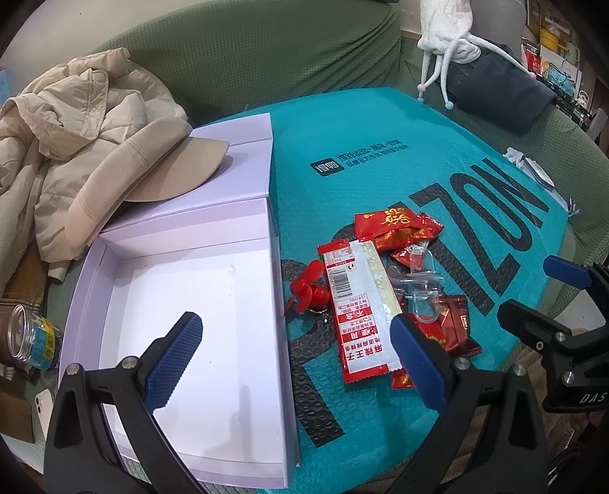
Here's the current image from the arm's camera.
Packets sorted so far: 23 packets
Guess how far the red candy wrapper near (392, 224) is from the lens. (in cm)
Answer:
22.8 centimetres
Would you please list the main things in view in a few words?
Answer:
White box, teal bag, red packets, beige jacket, cap, jar
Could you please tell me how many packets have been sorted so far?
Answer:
23 packets
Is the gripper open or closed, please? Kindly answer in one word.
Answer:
Open
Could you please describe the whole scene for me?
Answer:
An open, empty white box sits beside a large teal plastic bag with black lettering, on what looks like a green-covered sofa. A small pile of red snack packets and a red plastic item lies on the bag, while a beige jacket and a cap rest at the left. Black gripper jaws with blue pads reach in from the lower edge and the right side.
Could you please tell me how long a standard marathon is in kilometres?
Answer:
About 42.2 kilometres
